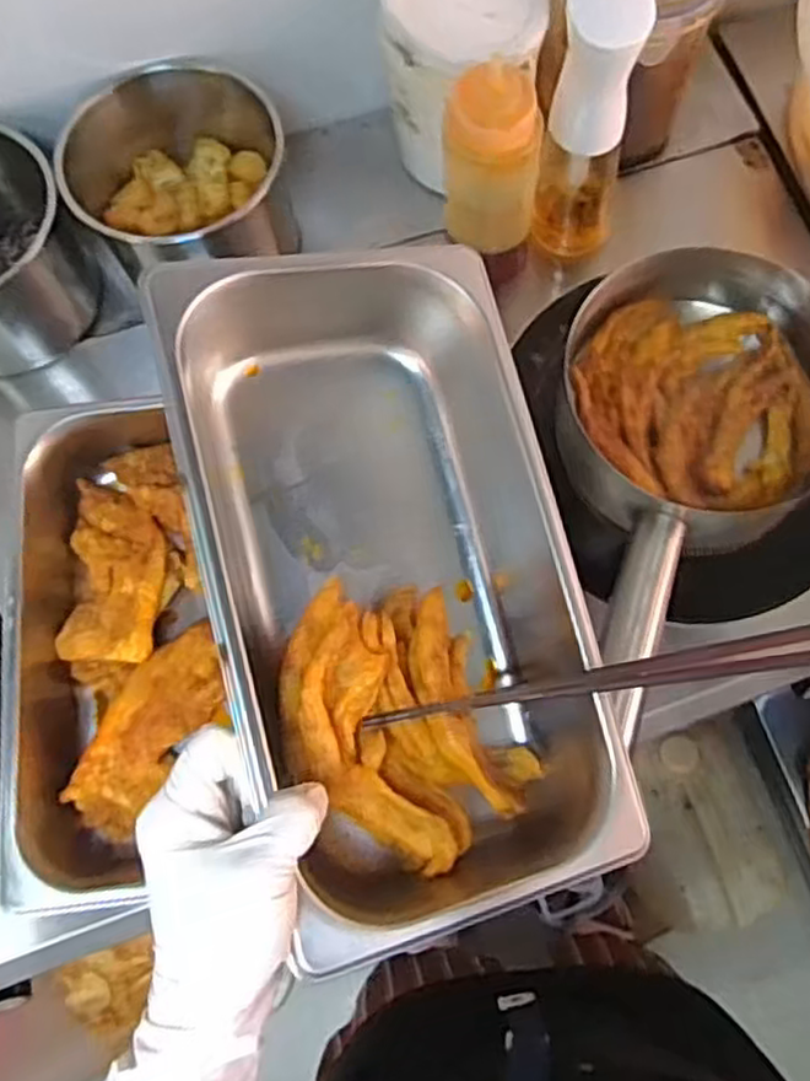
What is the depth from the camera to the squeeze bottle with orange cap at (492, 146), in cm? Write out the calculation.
Opposite edges: (492, 62), (492, 254)
Actual size parallel to the image plane ~ 13.5 cm
Size in pixels = 254 - 62 = 192 px
Focal length ~ 870 px
Depth = focal length * actual size / size in pixels = 870 * 13.5 / 192 = 61.2 cm
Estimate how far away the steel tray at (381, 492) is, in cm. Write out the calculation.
Opposite edges: (307, 253), (481, 921)
Actual size parallel to the image plane ~ 34.3 cm
Size in pixels = sqrt((481 - 307)**2 + (921 - 253)**2) = 690 px
Depth = focal length * actual size / size in pixels = 870 * 34.3 / 690 = 43.2 cm
